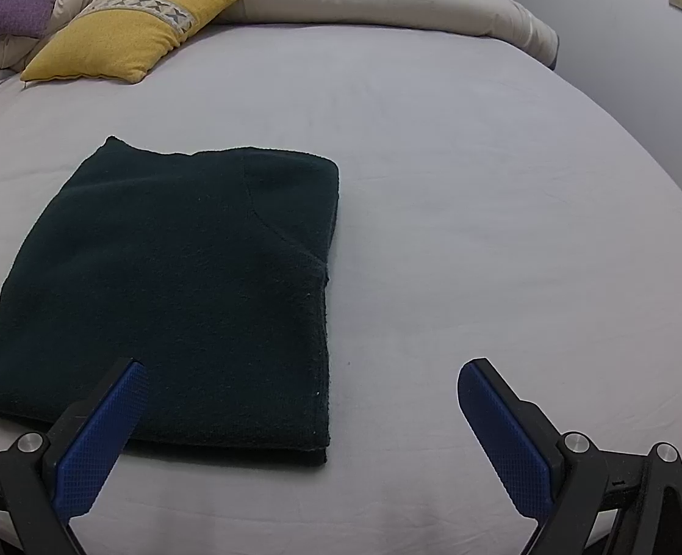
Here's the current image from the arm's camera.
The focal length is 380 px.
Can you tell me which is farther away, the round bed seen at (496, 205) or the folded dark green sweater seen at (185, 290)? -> The round bed
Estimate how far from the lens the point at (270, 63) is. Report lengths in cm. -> 56.1 centimeters
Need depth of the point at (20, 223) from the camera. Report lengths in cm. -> 28.4 centimeters
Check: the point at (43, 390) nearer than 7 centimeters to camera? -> Nope
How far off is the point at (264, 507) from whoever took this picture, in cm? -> 16.0 centimeters
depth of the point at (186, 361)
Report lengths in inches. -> 7.1 inches
